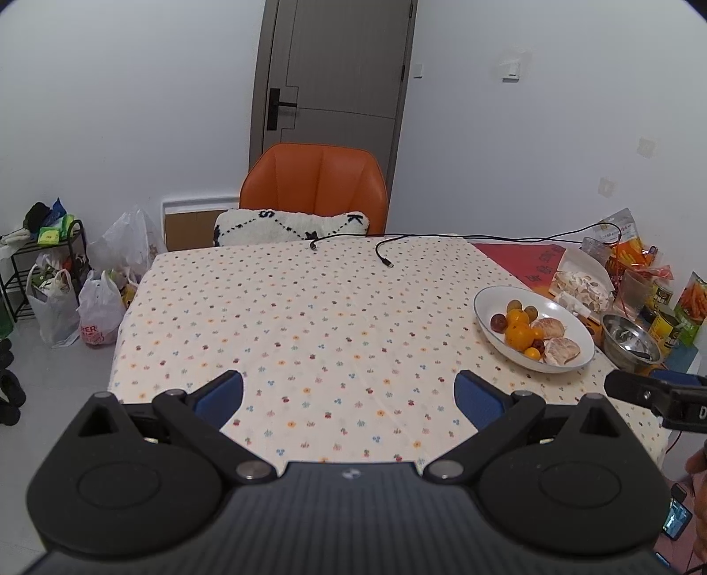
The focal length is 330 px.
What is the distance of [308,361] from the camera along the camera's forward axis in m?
0.38

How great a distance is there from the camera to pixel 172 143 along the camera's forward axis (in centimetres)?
141.1

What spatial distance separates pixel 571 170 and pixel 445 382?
99.0cm

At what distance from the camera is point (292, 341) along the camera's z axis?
40.1cm

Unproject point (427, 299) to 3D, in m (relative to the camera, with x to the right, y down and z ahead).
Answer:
(0.125, 0.006, 0.532)

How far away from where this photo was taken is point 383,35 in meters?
1.48

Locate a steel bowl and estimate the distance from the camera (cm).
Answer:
[630,339], 44.6 cm

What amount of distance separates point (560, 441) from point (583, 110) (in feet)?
4.01

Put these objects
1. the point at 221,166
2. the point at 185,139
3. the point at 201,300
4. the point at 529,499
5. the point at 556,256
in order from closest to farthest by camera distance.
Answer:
1. the point at 529,499
2. the point at 201,300
3. the point at 556,256
4. the point at 185,139
5. the point at 221,166

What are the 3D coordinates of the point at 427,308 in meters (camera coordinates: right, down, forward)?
(0.119, 0.020, 0.506)

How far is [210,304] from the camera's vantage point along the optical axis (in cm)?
44.3

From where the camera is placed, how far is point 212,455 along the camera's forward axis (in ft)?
0.20

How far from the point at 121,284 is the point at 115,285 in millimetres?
143

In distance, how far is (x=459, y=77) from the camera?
1.29 metres

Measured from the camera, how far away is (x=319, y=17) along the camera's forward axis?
130.8 centimetres

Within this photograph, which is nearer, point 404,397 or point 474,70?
point 404,397

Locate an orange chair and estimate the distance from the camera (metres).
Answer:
[314,188], 1.070 metres

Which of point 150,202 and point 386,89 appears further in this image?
point 386,89

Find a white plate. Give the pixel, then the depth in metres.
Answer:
(484,305), 0.479 metres

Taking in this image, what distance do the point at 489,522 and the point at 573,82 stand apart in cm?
130.7
